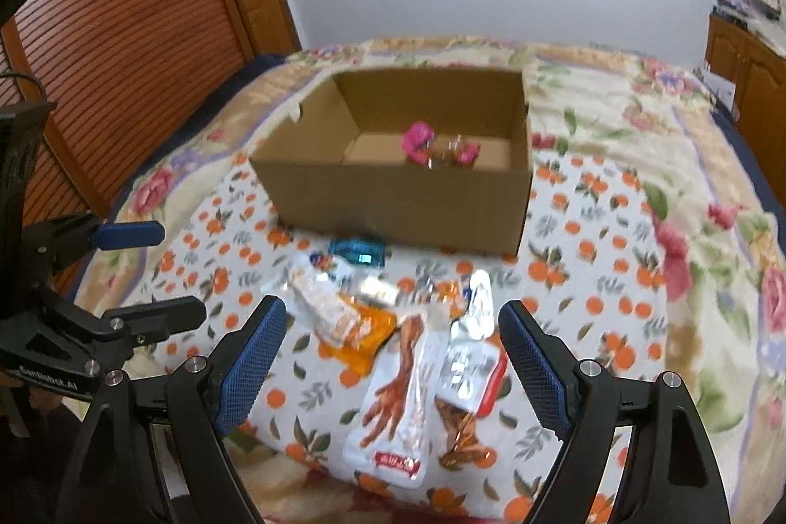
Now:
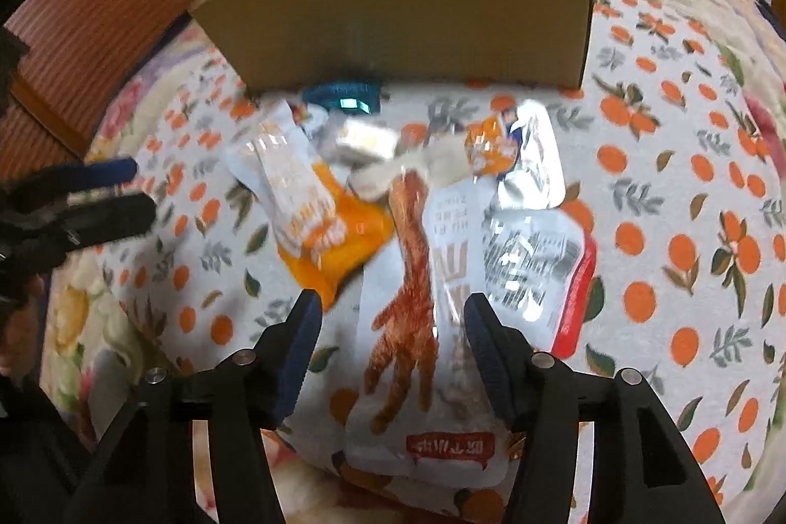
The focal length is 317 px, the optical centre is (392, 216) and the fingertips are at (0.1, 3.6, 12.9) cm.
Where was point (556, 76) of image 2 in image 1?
[500, 249]
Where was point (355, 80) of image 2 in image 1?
[368, 240]
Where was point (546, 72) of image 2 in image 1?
[494, 247]
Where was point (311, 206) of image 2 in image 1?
[347, 317]
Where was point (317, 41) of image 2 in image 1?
[345, 211]
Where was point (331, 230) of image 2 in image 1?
[361, 327]
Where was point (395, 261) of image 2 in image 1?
[395, 361]
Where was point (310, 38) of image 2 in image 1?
[340, 208]
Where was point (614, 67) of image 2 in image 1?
[546, 234]
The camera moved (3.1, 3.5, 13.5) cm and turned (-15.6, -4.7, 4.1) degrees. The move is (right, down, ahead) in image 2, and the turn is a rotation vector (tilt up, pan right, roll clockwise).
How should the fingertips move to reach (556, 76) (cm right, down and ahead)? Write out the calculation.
Same point in image 1: (500, 249)
Lens distortion: too large to triangulate
Depth by eye ≈ 18.3 cm
Right of the camera ≈ 11.4 cm
Down from the camera ≈ -9.7 cm
From the fingertips = (right, down, depth) - fingertips = (11.4, -9.7, 18.3) - (0.1, 3.6, 12.9) = (11.3, -13.3, 5.4) cm
Would the fingertips close on that exact spot? no
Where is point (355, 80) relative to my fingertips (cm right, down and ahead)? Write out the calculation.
Same point in image 1: (368, 240)
Lens distortion: too large to triangulate
Depth by eye ≈ 23.7 cm
Right of the camera ≈ -2.9 cm
Down from the camera ≈ -10.8 cm
From the fingertips = (right, down, depth) - fingertips = (-2.9, -10.8, 23.7) - (0.1, 3.6, 12.9) = (-3.0, -14.4, 10.8) cm
Would the fingertips close on that exact spot? no
